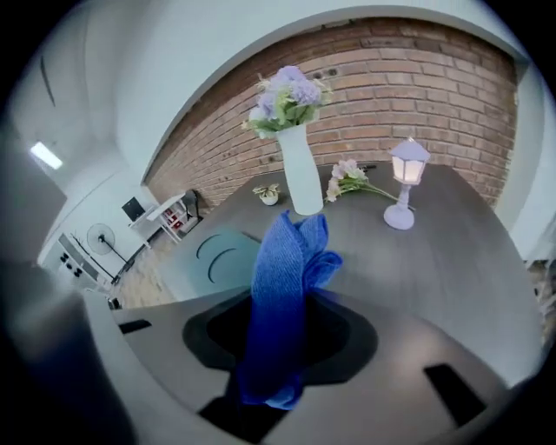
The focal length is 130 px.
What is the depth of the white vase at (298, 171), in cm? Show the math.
Real size ≈ 8.4 cm
Edge pixels: (285, 175), (316, 166)
Size in the image = sqrt((316 - 285)^2 + (175 - 166)^2) = 32 px
Distance = focal length * real size / size in the image = 130 * 8.4 / 32 = 34.1 cm
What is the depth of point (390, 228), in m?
0.25
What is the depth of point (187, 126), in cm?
83.9
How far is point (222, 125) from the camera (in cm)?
73.7
